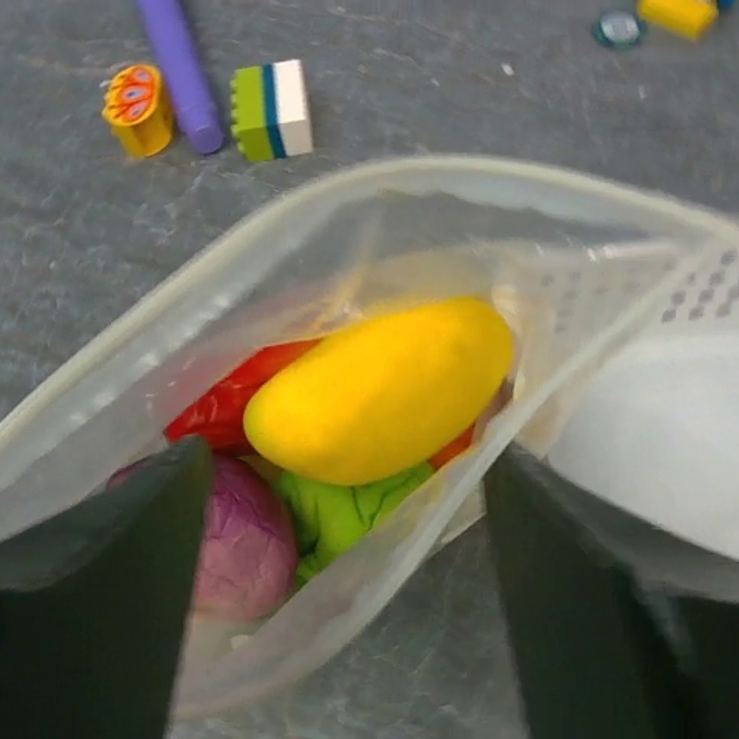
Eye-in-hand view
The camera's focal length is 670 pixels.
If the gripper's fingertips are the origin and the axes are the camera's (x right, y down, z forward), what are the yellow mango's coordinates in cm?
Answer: (1.7, -1.2, 9.4)
